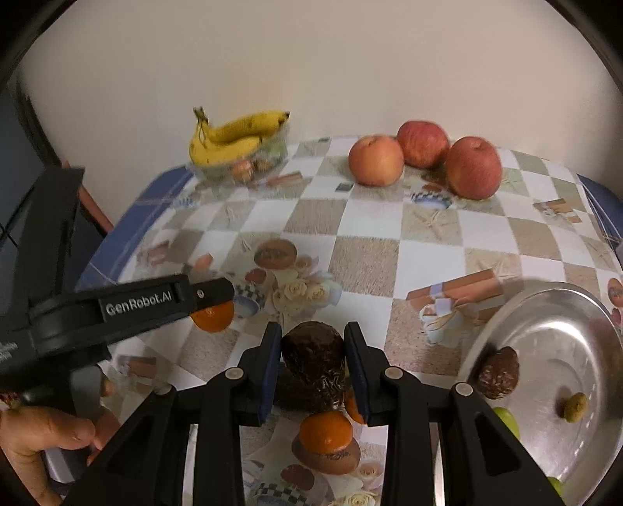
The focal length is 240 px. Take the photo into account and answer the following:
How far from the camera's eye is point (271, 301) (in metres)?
0.233

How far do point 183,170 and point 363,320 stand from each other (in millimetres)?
608

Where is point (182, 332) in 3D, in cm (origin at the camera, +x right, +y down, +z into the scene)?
(-14.6, 7.4, 23.8)

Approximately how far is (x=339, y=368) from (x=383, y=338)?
0.258 ft

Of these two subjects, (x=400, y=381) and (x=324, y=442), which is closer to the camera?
(x=400, y=381)

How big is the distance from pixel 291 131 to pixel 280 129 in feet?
0.234

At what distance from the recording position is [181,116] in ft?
1.436

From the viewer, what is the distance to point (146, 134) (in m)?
0.501

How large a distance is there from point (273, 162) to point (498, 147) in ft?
1.316

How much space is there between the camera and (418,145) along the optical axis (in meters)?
0.264

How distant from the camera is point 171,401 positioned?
0.060 m

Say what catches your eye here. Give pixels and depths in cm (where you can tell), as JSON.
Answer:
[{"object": "dark brown avocado", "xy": [313, 359], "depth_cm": 11.2}, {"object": "metal bowl", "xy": [518, 315]}, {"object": "bananas", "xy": [230, 138], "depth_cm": 36.6}]

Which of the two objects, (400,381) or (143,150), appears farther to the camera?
(143,150)

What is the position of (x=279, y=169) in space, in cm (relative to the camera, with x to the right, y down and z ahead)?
(-5.4, -17.1, 38.7)

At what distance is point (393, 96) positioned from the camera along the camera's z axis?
30.1 cm

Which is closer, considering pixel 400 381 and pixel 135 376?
pixel 400 381

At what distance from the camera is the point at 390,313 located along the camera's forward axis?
0.193 m

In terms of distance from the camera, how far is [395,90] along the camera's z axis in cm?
29.1
